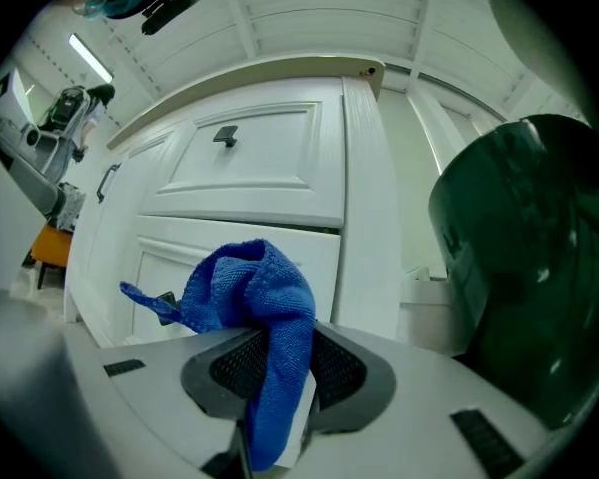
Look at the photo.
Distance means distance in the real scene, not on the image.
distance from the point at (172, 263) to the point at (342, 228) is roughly 18.8 centimetres
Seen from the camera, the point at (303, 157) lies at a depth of 16.0 centimetres.
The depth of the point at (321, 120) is 17.4 centimetres.
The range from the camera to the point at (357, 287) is 11.5 centimetres.
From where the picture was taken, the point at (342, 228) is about 13.1 centimetres away.
